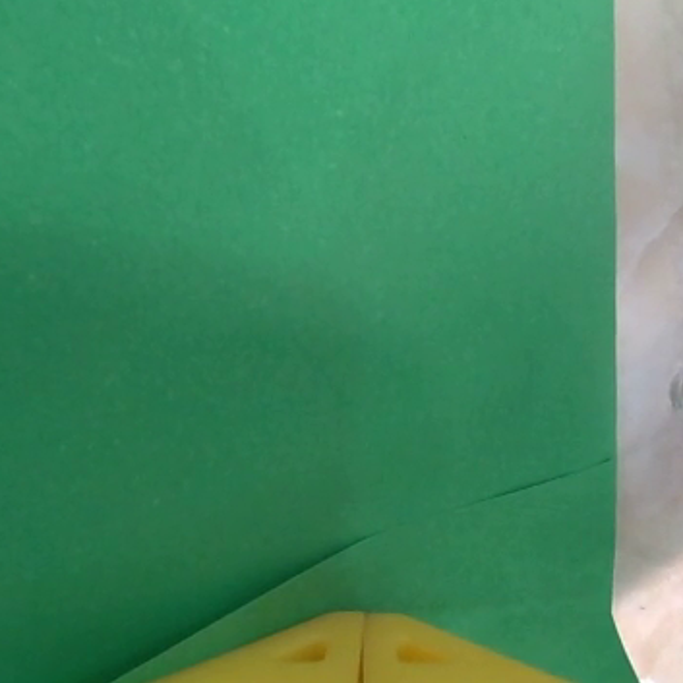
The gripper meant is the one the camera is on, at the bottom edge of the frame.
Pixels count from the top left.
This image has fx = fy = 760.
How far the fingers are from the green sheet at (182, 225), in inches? around 2.2in
